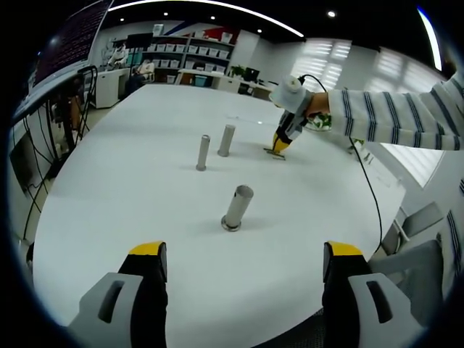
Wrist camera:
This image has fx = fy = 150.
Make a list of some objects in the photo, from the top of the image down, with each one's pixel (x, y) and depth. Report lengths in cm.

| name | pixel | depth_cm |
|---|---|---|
| white storage bin | [212, 52] | 362.6 |
| white storage bin | [188, 64] | 368.4 |
| white storage bin | [209, 67] | 395.0 |
| silver metal cylinder | [205, 141] | 23.2 |
| silver metal cylinder | [223, 151] | 31.4 |
| silver metal cylinder | [243, 196] | 15.9 |

